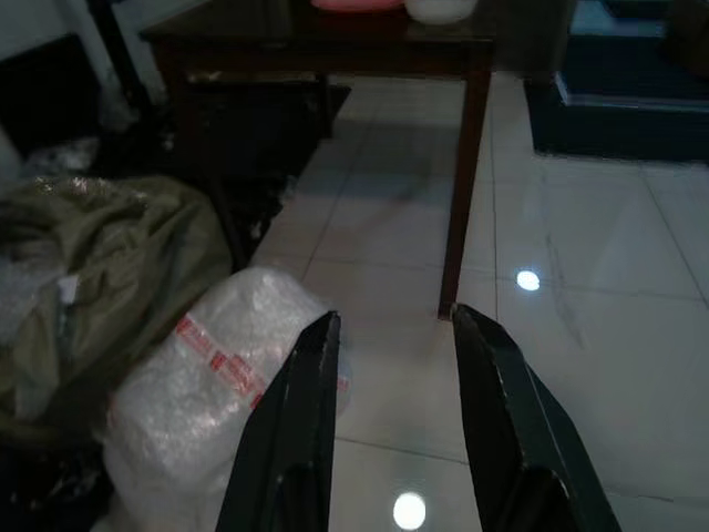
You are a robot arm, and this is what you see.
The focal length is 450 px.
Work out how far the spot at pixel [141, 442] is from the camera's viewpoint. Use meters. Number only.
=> 0.696
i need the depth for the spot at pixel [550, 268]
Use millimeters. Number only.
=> 1286
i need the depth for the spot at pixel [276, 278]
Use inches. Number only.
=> 34.4
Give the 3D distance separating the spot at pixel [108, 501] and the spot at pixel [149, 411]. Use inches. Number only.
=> 10.9
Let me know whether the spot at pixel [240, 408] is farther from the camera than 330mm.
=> Yes.
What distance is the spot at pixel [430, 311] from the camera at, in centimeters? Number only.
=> 118.3
